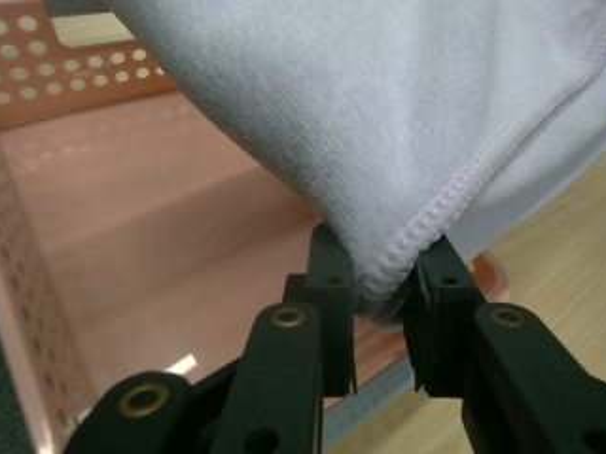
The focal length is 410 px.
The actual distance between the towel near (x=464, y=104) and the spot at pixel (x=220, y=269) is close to 20 centimeters.
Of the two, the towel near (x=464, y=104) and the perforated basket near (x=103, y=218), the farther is the perforated basket.
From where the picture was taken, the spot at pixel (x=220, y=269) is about 28 centimeters away.
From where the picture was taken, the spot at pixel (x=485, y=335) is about 6 centimeters away.
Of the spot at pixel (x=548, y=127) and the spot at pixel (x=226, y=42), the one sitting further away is the spot at pixel (x=548, y=127).
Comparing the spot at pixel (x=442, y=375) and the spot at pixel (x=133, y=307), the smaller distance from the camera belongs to the spot at pixel (x=442, y=375).
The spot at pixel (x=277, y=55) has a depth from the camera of 9 centimeters.
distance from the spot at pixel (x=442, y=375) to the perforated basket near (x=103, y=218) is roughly 26 centimeters
